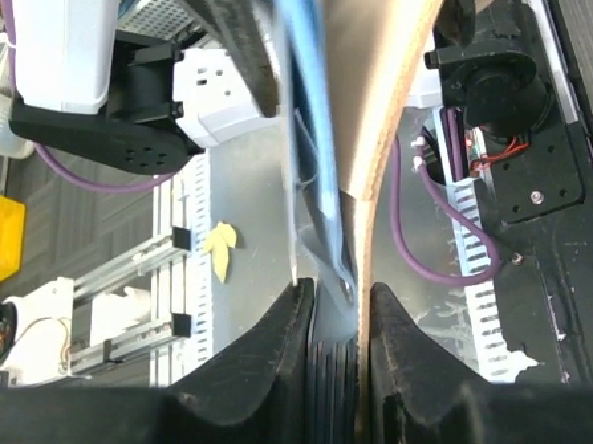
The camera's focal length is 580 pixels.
In this picture, how far from the camera is the surface at column 547, row 326? Write numbers in words.
forty-three centimetres
Check if the surface at column 248, row 212 is closer to camera than the surface at column 494, row 60.
no
Depth reading at the surface at column 137, row 138? Write numbers in words.
forty-two centimetres
Length of the straight line joining the surface at column 494, row 60 and the surface at column 84, row 66? Write numbers in words.
twenty-six centimetres
For this image, is the surface at column 84, row 66 less than 10 centimetres away from the camera?
no
How much distance separates the camera from the surface at column 549, row 284? Write numbers in words.
forty-three centimetres
the depth at the surface at column 459, row 68? Write numbers in words.
thirty-eight centimetres
